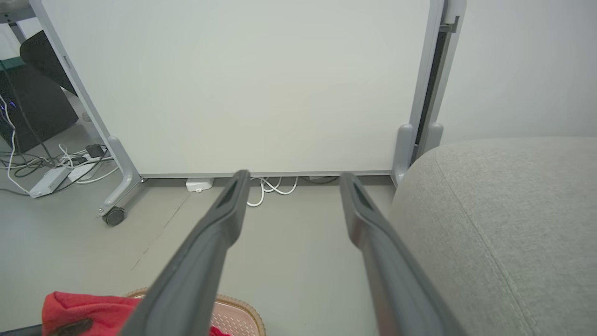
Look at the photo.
**Kindly provide the distance between point (56, 43) and the pale wheeled panel seen at (243, 83). [millimetres]**
538

**What depth does the camera see the pale wheeled panel seen at (243, 83) at (millimetres)?**
621

**closer to camera: point (269, 186) or the seat seen at (489, 210)?**
seat seen at (489, 210)

